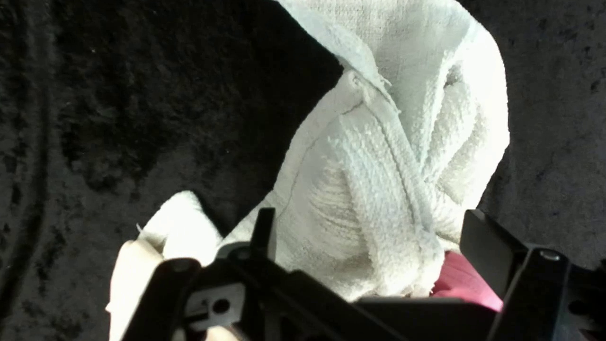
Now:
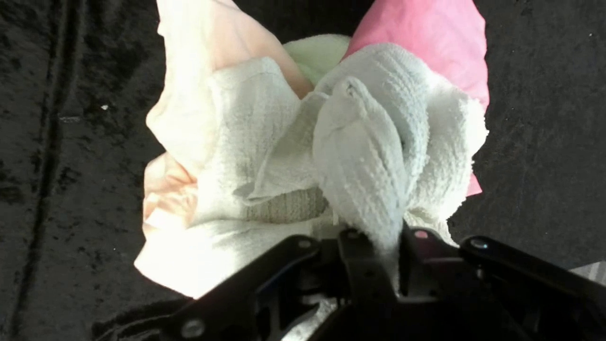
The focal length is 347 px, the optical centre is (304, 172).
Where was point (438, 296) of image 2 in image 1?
on the gripper
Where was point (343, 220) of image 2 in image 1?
moved
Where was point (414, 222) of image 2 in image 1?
moved
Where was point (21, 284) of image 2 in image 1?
out of view
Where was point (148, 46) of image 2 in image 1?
[95, 313]
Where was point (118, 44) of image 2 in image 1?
[58, 308]
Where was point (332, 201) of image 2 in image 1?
moved
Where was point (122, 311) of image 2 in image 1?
out of view
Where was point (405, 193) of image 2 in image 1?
moved
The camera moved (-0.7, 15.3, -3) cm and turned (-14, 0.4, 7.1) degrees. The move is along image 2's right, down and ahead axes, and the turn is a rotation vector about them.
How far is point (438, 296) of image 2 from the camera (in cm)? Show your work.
In image 1: it moves with the camera, so can't triangulate
Estimated depth ≈ 9.4 cm
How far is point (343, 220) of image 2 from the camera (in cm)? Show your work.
In image 1: it moved, so can't triangulate
Estimated depth ≈ 13.7 cm
